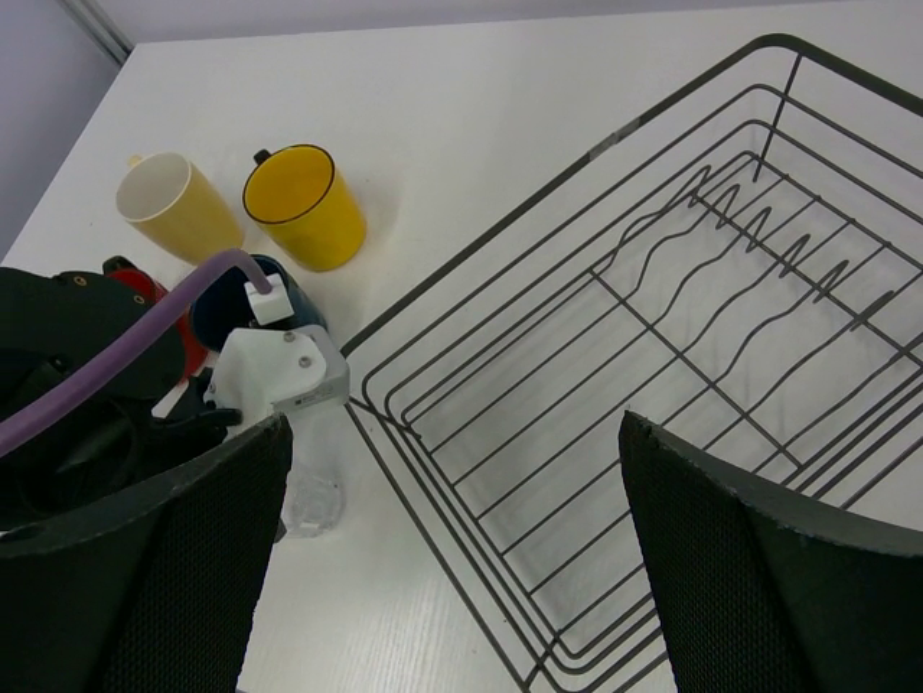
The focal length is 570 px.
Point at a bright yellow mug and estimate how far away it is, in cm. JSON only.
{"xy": [312, 208], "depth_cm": 47.1}
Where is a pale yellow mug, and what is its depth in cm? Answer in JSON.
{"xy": [165, 195], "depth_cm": 54.3}
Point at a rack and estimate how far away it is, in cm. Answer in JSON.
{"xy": [710, 277], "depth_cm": 44.3}
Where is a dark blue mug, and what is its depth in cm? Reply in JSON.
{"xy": [219, 311], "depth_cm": 48.0}
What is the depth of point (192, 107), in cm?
71.1
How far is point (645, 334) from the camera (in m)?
0.435
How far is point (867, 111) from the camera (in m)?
0.479
